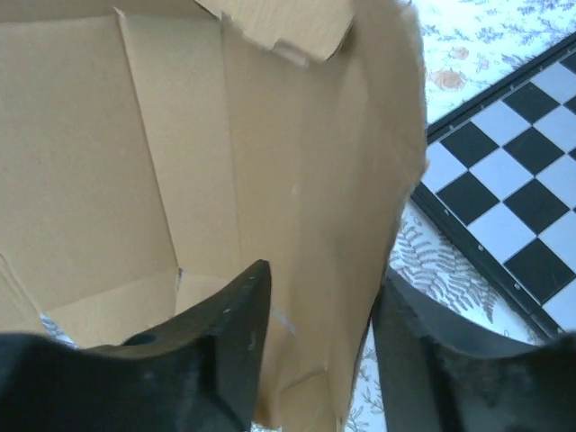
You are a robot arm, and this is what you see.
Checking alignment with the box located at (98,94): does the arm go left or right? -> Left.
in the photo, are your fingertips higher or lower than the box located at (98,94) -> Lower.
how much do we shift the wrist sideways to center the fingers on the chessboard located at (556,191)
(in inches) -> Right by 7.1 in.
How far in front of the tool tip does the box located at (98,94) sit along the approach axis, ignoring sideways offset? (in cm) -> 8.5 cm.
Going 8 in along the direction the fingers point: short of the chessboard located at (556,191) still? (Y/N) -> N.
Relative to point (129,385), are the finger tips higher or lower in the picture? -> Higher.
